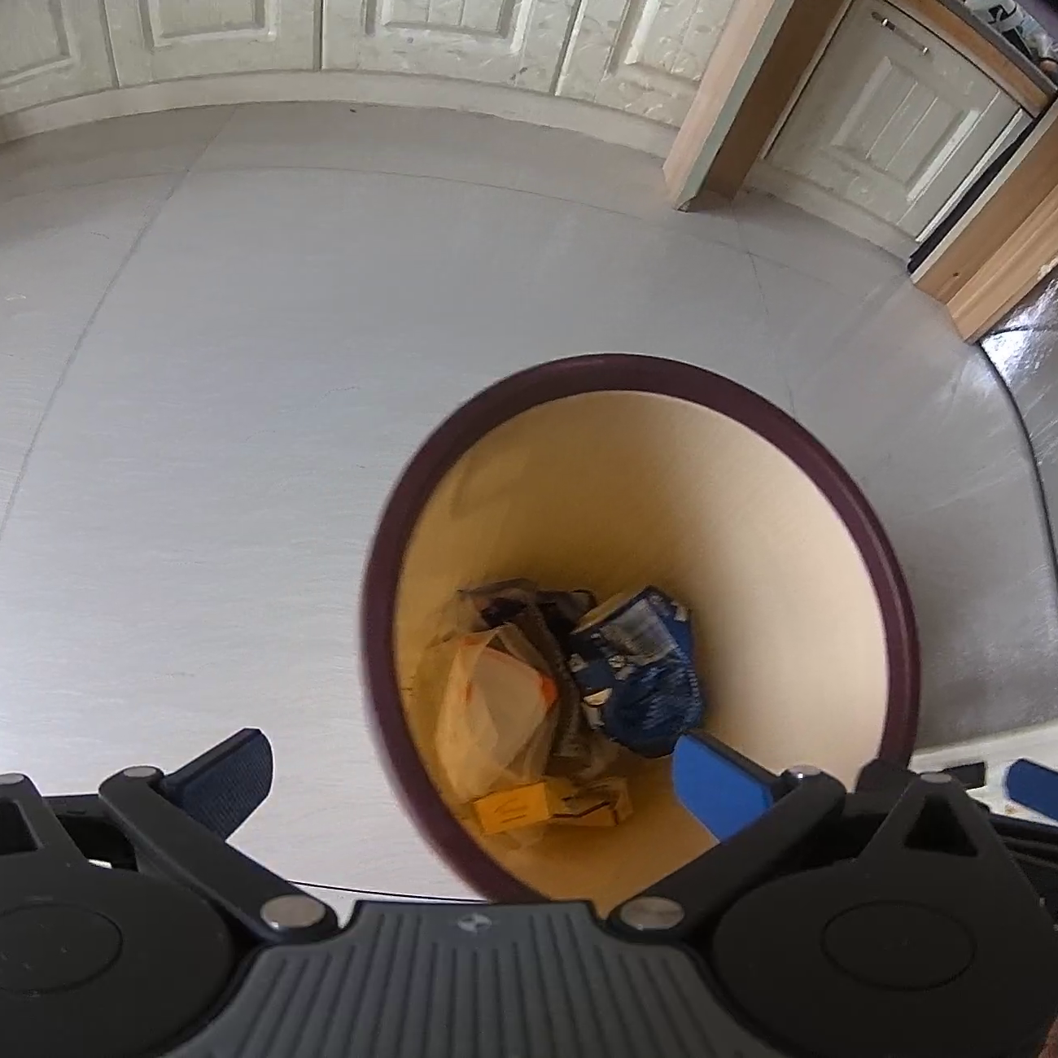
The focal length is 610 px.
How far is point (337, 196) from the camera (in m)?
0.602
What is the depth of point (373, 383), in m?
0.520
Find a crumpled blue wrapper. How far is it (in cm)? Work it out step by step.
Position in the image: (641, 664)
Edges: (584, 695), (695, 659)
Size in pixels = √((695 - 584)² + (695 - 659)²) = 117 px
True size ≈ 7.5 cm
Distance = focal length × true size / size in pixels = 610 × 7.5 / 117 = 39.1 cm
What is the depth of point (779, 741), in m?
0.306
